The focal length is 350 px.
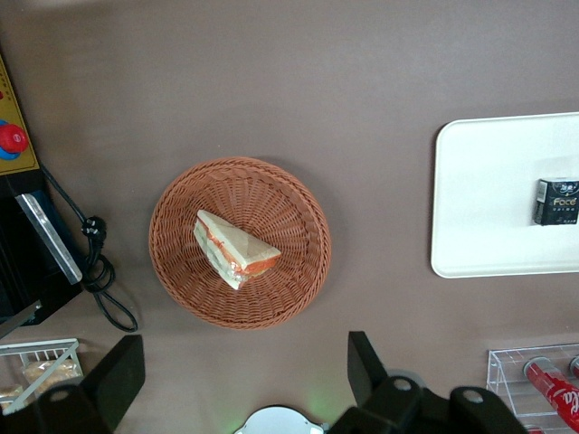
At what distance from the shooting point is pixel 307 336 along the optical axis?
66.2 centimetres

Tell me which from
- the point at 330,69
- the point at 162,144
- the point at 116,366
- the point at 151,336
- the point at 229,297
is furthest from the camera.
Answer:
the point at 151,336

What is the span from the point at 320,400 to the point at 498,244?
17.59 inches

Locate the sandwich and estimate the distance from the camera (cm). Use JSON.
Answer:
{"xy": [234, 247], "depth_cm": 50.7}

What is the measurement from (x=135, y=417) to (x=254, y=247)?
0.499m

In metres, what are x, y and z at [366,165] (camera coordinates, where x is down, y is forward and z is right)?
(-0.092, 0.568, 0.121)

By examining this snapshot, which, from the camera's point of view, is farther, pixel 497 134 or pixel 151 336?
pixel 151 336

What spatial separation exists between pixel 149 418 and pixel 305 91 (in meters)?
0.719

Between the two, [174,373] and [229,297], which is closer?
[229,297]

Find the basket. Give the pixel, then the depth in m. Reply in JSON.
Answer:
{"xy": [298, 289], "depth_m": 0.595}

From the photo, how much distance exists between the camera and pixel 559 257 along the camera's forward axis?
0.596 m

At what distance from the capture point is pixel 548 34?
505 mm

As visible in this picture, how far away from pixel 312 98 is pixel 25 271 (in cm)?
50.5

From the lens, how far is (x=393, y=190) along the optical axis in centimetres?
57.8

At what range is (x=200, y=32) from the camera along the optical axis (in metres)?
0.523

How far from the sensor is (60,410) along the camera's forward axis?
3.70 inches

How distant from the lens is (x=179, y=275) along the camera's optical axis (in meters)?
0.600

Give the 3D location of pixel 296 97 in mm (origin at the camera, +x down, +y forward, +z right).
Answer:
(-193, 543, 7)

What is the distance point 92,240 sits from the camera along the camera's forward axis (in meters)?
0.602
